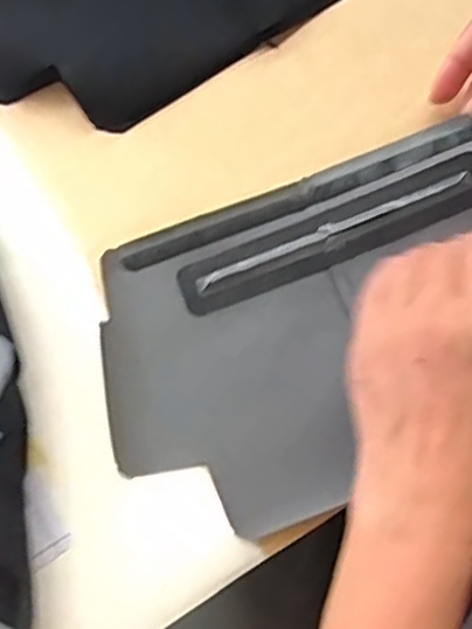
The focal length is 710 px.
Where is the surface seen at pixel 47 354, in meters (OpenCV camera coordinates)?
(-0.100, 0.022, 0.383)

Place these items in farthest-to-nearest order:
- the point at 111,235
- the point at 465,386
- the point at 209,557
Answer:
the point at 111,235, the point at 209,557, the point at 465,386

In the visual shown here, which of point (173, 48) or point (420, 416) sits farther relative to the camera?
point (173, 48)

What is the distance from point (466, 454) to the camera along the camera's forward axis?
28.6 cm

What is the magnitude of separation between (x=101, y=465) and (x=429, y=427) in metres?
0.176

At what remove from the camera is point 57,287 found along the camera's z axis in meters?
0.394

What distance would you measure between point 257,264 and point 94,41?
0.531 ft

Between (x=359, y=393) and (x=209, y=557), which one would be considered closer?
(x=359, y=393)

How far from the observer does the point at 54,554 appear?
0.364m

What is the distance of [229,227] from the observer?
0.395m

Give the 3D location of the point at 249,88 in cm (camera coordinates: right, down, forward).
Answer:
(0.8, -13.4, 42.3)

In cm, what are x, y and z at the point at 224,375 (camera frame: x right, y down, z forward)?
(-0.6, 3.4, 38.7)

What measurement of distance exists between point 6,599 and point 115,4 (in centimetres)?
32.2

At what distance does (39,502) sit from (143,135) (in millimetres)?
213

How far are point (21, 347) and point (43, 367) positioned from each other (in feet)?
0.055

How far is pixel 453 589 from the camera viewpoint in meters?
0.276

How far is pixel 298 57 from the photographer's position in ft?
1.395

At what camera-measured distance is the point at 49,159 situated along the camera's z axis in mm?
416

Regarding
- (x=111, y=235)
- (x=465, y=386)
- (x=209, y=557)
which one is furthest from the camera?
(x=111, y=235)

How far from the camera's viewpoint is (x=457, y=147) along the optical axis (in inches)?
15.01

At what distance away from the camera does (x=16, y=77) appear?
420 millimetres

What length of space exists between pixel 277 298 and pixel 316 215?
0.051 meters
